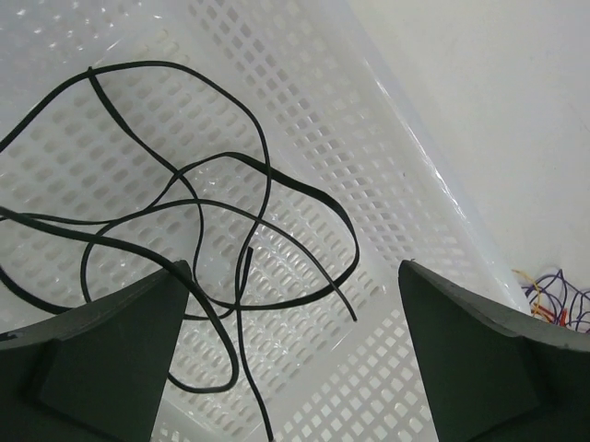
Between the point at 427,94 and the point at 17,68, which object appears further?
the point at 427,94

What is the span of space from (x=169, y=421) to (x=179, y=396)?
0.017 m

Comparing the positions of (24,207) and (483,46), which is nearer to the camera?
(24,207)

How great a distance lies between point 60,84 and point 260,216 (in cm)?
14.6

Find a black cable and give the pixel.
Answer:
(184,239)

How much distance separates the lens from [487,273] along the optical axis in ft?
0.693

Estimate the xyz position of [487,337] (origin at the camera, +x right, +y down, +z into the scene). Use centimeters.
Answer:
(4.6, 2.3, 7.8)

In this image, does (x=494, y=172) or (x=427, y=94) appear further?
(x=494, y=172)

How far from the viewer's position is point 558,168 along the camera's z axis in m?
0.346

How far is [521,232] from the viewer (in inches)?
13.59

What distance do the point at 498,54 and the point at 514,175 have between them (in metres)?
0.110

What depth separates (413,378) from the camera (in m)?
0.243

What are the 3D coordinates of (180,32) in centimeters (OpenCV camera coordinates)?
(-6.3, -12.8, 22.6)

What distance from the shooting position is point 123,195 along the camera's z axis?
23.7 cm

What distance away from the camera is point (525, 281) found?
0.357 meters

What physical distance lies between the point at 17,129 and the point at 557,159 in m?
0.450

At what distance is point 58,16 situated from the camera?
0.665ft

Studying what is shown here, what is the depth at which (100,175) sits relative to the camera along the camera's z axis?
0.232 metres
